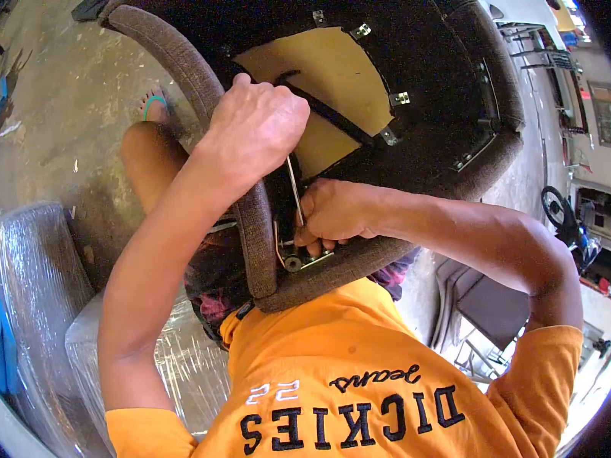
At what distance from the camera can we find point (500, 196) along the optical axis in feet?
4.248

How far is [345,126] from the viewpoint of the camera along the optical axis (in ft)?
1.753

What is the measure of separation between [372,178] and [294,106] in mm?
433

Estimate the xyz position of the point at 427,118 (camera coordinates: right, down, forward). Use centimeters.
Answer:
(33.3, -29.3, 52.0)

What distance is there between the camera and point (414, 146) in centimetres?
54.9

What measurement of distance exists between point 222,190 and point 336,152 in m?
0.443

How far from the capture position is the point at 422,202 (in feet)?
0.636

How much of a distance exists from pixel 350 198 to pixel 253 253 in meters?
0.120

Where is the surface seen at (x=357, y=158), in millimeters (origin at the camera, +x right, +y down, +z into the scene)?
(131, -176, 560)

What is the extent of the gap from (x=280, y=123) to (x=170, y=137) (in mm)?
276

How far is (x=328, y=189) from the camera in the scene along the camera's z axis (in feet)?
0.794

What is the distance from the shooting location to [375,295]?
327 mm

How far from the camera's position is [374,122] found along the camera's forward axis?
524 mm

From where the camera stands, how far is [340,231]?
0.238 m

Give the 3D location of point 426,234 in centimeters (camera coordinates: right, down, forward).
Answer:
(11.4, 0.5, 20.1)

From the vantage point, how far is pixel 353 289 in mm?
316
